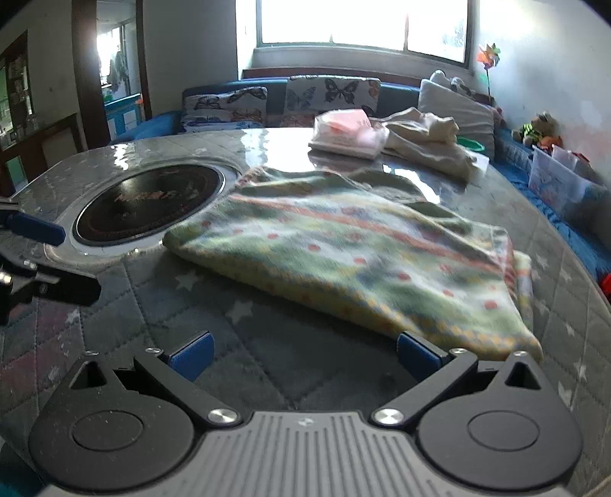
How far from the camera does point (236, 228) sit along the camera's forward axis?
243 mm

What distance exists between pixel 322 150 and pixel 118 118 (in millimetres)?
3405

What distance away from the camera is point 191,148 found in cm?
50.9

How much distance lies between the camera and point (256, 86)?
160.3cm

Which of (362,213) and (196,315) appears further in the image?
(362,213)

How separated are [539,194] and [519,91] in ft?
3.243

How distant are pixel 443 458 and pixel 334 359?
0.131m

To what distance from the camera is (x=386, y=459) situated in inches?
1.67

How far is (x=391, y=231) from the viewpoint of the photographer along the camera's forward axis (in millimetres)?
233

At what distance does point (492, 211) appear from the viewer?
1.055ft

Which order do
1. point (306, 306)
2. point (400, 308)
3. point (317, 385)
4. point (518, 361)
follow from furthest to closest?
point (306, 306) > point (400, 308) > point (317, 385) > point (518, 361)

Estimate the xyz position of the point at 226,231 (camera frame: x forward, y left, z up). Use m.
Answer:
(0.241, 0.069, 0.030)

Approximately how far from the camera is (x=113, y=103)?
2.304m

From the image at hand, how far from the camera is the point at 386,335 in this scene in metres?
0.181

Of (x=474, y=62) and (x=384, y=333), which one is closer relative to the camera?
(x=384, y=333)

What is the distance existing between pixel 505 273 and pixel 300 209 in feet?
0.634

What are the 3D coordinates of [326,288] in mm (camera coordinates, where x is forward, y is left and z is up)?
(186, -14, -15)

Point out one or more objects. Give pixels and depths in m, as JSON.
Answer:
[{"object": "bench", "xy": [267, 367], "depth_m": 0.164}]
